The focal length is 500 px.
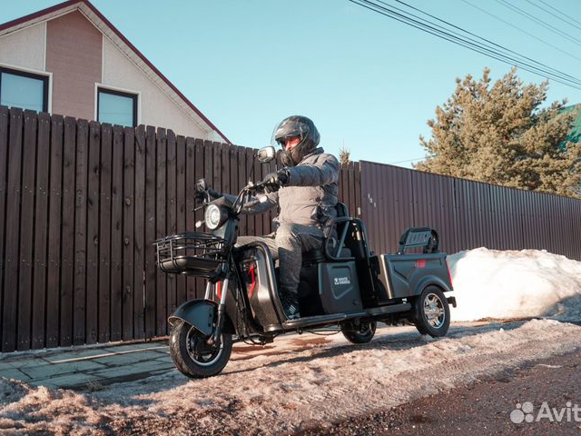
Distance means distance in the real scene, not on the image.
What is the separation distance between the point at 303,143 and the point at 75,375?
292 cm

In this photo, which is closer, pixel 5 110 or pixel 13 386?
pixel 13 386

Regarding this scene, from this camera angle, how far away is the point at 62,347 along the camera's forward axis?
216 inches

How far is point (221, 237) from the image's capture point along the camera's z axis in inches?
154

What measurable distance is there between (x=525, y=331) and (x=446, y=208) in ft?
19.3

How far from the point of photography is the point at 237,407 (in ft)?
9.50

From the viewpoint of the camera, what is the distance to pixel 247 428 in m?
2.57

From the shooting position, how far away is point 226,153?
24.0 ft

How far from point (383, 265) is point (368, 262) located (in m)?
0.15

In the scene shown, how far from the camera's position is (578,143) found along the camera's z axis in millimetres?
25431

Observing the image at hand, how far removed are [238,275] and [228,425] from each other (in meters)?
1.65

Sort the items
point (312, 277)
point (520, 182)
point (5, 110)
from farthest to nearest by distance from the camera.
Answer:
1. point (520, 182)
2. point (5, 110)
3. point (312, 277)

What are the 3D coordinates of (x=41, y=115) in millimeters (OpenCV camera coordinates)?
(-2830, -1160, 5635)

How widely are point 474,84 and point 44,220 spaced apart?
2735cm

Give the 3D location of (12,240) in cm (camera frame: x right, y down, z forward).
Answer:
(-297, 24, 529)

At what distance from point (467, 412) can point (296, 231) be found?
198 centimetres

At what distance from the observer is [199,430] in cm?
251

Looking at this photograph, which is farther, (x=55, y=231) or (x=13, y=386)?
(x=55, y=231)

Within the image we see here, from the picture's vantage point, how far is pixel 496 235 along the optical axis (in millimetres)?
12978

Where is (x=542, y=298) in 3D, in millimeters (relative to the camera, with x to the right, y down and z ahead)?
(4298, 1371, 8659)

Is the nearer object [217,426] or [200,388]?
[217,426]

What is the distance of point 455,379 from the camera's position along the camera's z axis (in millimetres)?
3670

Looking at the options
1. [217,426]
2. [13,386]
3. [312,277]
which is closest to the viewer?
[217,426]
